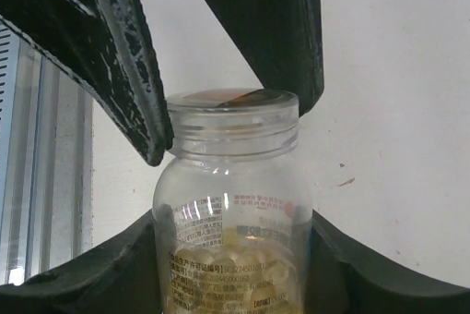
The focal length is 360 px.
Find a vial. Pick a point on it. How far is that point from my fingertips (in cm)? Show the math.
Where the fingertips would meet: at (234, 212), depth ≈ 14.9 cm
Vial: at (233, 208), depth ≈ 9.9 cm
Ahead = object depth − fingertip depth = 9.9 − 14.9 = -5.0 cm
Right of the fingertips ≈ 0.0 cm
Down from the fingertips ≈ -0.7 cm
Straight-line distance = √(ahead² + right² + down²) = √((-5.0)² + 0.0² + (-0.7)²) = 5.0 cm
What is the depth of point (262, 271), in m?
0.102
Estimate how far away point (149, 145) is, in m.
0.087
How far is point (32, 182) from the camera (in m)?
0.348
